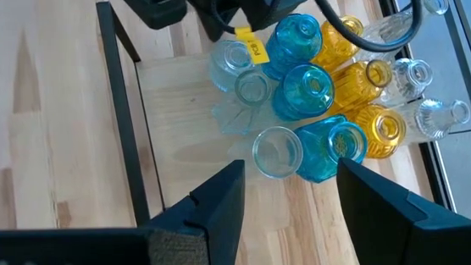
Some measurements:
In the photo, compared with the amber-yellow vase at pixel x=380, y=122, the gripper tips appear lower.
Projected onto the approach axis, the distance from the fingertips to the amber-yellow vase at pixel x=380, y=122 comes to 21.6 cm.
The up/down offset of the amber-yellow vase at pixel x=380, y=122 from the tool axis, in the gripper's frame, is 6.0 cm down.
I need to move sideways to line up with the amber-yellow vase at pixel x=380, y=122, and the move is 12.8 cm right.
